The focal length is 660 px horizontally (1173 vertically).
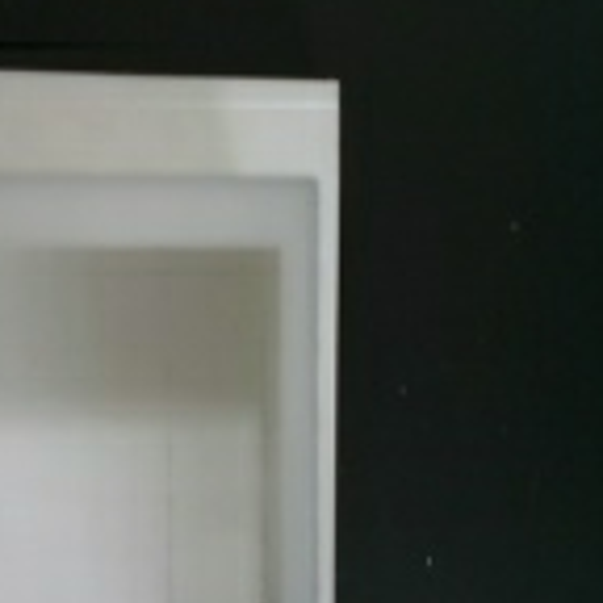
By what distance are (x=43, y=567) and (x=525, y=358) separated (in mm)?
138

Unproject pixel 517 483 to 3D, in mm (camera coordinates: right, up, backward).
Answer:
(64, -31, -203)

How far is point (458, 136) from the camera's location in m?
0.20

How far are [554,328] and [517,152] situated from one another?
31 mm

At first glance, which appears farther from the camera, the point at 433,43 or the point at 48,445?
the point at 433,43

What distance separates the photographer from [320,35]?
189 millimetres

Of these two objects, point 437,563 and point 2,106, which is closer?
point 2,106

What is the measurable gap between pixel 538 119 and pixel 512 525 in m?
0.07

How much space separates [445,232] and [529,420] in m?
0.04

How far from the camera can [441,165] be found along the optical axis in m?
0.20

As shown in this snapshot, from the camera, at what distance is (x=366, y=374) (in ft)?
0.64

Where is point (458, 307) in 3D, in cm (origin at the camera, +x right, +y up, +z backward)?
(4.6, -0.1, -19.8)

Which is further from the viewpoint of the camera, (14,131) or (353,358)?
(353,358)

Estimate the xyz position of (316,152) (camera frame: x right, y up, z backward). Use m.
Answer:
(0.003, 0.020, -0.161)

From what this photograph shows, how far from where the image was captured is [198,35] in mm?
185

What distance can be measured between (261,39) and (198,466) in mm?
76

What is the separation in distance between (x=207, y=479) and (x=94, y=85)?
2.32 inches

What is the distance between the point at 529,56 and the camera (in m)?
0.20

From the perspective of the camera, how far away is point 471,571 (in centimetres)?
20.2

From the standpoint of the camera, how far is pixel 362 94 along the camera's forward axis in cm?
19.1

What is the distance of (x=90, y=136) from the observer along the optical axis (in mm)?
154
